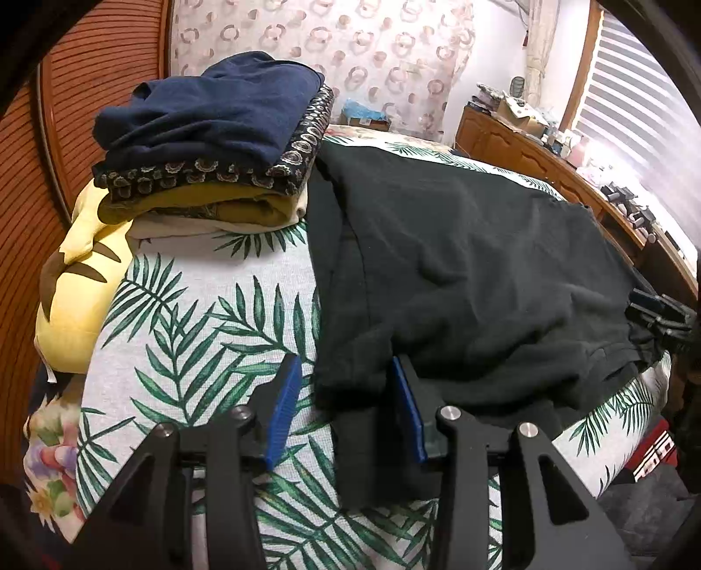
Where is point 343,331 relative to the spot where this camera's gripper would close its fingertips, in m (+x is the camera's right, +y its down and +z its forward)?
(-0.002, -0.015, 0.003)

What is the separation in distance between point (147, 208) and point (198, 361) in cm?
12.0

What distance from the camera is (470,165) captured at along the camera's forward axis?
376 mm

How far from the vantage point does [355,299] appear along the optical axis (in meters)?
0.145

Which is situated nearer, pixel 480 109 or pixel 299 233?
pixel 299 233

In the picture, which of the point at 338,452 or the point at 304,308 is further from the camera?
the point at 304,308

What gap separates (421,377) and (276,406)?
0.077 m

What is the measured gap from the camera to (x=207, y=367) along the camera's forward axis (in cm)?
11.5

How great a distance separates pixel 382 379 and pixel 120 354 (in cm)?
14.1

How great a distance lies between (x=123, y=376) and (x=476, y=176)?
0.429 m

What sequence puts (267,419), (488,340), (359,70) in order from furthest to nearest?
(359,70) > (488,340) > (267,419)

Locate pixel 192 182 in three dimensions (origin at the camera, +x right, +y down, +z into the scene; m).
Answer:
(-0.099, -0.070, 0.141)

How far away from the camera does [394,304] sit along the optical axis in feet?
0.467

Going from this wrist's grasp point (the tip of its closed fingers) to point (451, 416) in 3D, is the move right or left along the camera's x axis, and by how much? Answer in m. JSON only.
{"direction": "right", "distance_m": 0.032}

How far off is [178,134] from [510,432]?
0.219 meters

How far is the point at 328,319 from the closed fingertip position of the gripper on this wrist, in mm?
24

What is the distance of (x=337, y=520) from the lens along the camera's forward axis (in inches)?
3.19

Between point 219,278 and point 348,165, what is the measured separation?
158mm

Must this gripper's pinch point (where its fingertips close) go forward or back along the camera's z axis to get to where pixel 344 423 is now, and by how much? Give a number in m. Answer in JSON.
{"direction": "back", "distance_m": 0.022}

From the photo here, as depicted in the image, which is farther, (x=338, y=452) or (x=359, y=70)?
(x=359, y=70)

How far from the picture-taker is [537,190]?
0.352 metres

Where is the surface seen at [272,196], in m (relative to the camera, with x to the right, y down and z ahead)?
(-0.049, -0.061, 0.162)

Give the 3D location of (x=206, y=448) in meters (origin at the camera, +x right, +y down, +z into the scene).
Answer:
(-0.041, 0.046, 0.061)

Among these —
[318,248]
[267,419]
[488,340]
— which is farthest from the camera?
[318,248]

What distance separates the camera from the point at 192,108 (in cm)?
12.1

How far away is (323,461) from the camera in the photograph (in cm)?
9.8

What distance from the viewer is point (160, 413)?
0.094m
